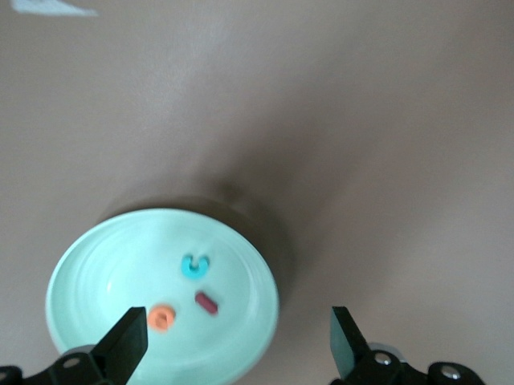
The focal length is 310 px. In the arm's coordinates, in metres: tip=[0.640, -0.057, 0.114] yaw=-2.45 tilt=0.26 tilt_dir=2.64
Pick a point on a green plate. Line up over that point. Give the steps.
Green plate: at (80, 273)
Where the gripper would land: (234, 231)
Offset right in the image ≈ -0.135 m
Offset up in the image ≈ -0.035 m
Image right, in the arm's axes = (cos(yaw), sin(yaw)) = (cos(-2.45), sin(-2.45)) = (-0.770, -0.638)
Image up, in the arm's axes = (-sin(yaw), cos(yaw)) = (0.638, -0.770)
Move = offset right · image right + offset up · image up = -0.135 · (-0.770, -0.638) + (-0.035) · (0.638, -0.770) = (0.082, 0.113) m
Goal = tip + move = (0.640, -0.057) + (0.082, 0.113) = (0.722, 0.056) m
Length of the move = √(0.082² + 0.113²) = 0.140 m
Lined up before the move (within 0.02 m)? 0.140 ≥ 0.02, so no
